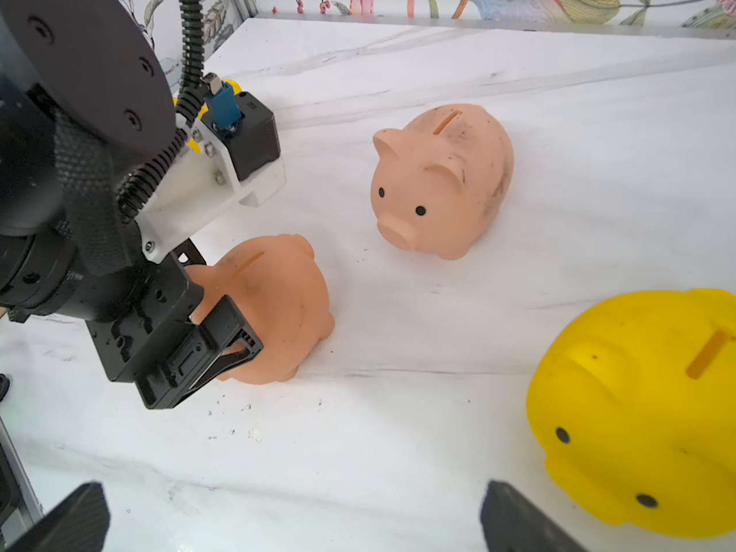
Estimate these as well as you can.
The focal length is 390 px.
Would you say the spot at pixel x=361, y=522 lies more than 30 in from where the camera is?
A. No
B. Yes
A.
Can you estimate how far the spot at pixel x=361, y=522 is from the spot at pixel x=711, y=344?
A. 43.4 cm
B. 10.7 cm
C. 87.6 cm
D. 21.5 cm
D.
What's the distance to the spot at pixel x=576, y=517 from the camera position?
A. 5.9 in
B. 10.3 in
B.
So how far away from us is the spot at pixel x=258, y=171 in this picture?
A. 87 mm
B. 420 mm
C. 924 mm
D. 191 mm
D.
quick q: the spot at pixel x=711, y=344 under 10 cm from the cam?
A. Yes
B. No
B.
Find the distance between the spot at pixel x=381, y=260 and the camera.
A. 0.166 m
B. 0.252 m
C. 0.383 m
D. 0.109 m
C.
